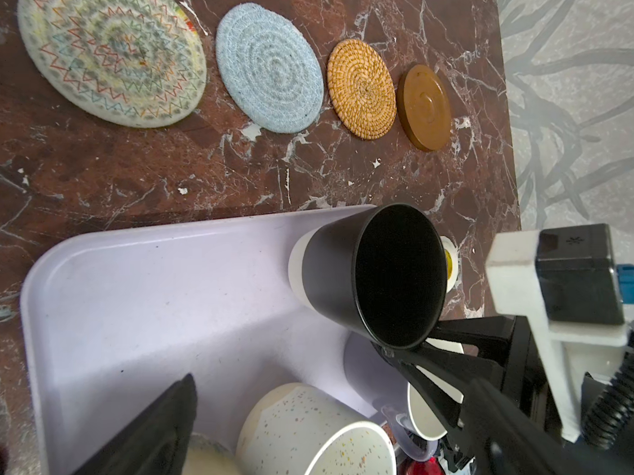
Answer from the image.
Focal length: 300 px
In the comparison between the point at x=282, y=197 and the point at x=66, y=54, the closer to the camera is the point at x=66, y=54.
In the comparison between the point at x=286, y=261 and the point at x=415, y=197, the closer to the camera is the point at x=286, y=261.
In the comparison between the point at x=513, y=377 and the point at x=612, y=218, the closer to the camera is the point at x=513, y=377.
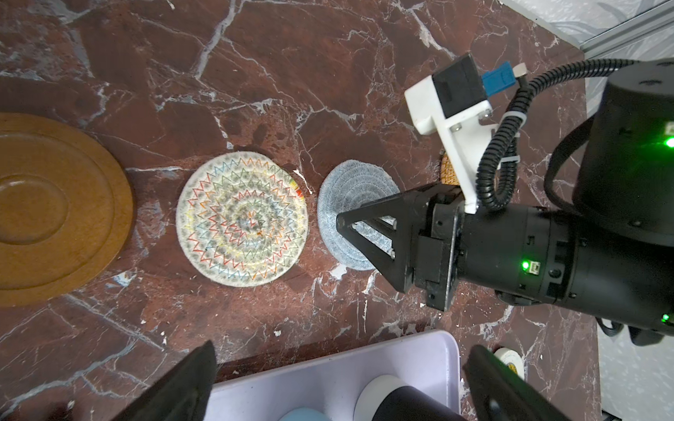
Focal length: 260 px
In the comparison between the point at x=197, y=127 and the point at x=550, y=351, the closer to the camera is the point at x=197, y=127.
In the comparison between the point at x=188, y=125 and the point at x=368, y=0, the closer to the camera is the point at x=188, y=125.
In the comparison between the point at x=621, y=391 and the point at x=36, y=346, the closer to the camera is the point at x=36, y=346.
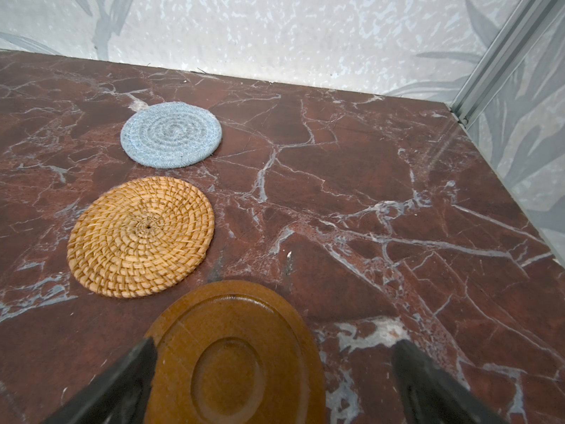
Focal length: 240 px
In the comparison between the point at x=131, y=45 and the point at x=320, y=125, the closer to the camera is the point at x=320, y=125.
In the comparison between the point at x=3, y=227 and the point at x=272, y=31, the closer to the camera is the point at x=3, y=227.
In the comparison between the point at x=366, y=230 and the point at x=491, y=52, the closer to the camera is the point at x=366, y=230.
